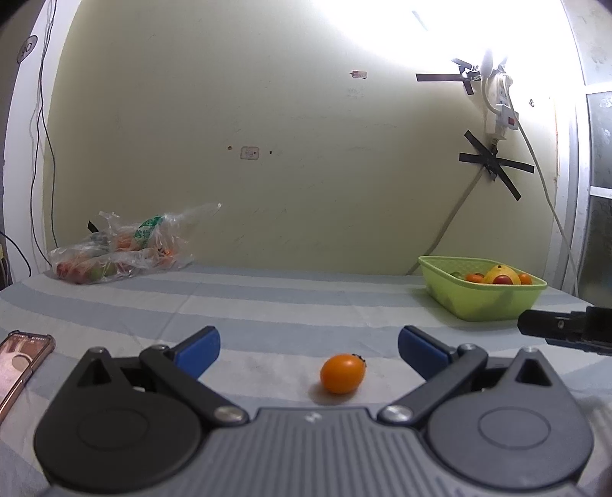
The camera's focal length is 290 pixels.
the orange tomato at <342, 373> width, estimated (inches) = 1.3
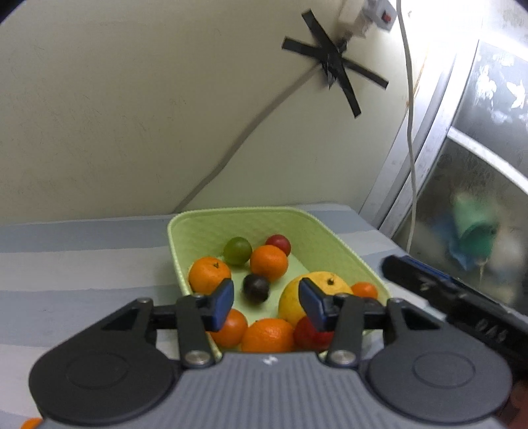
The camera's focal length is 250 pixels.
the dark fruit at <255, 289> width, estimated (inches) = 1.0
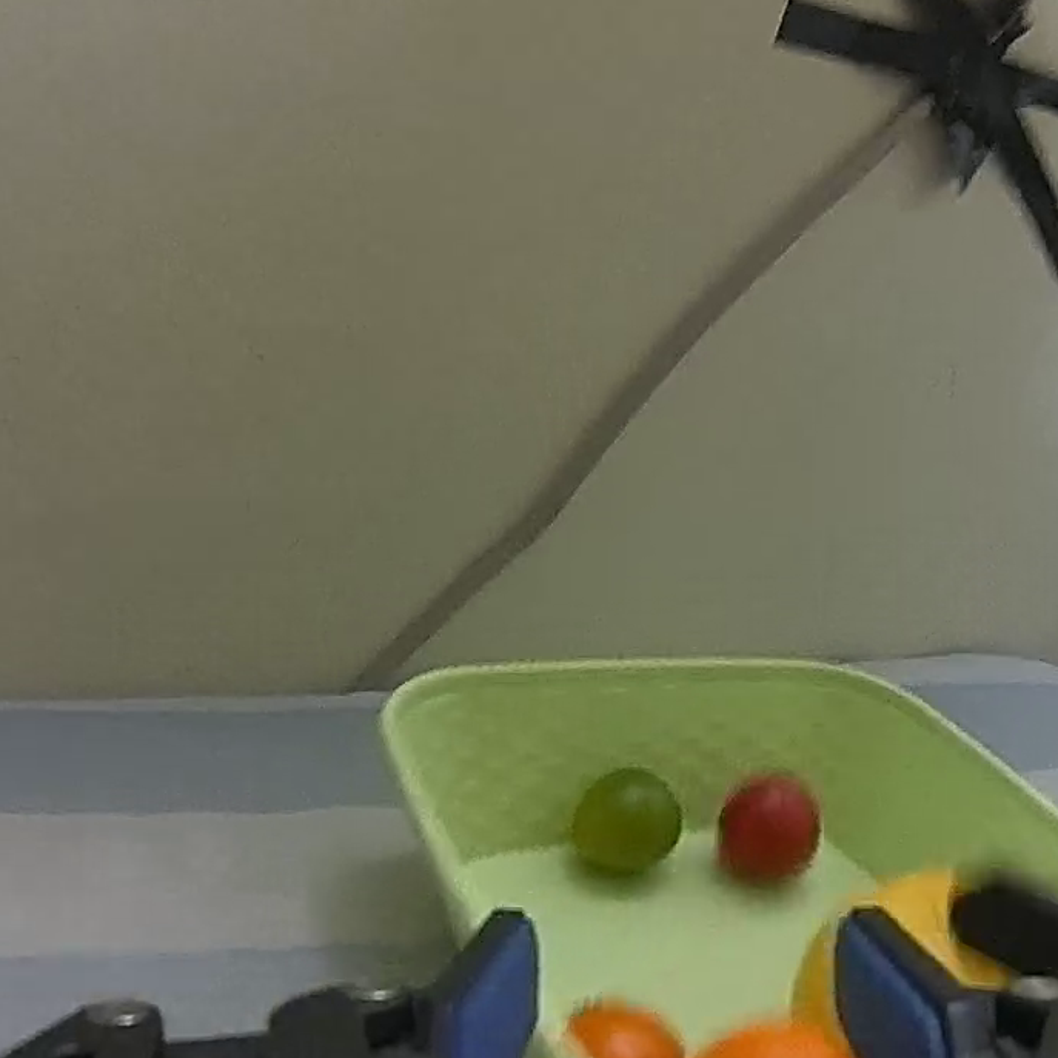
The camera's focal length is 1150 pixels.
the green ball-shaped fruit at <626, 823> width, estimated (inches) = 1.3
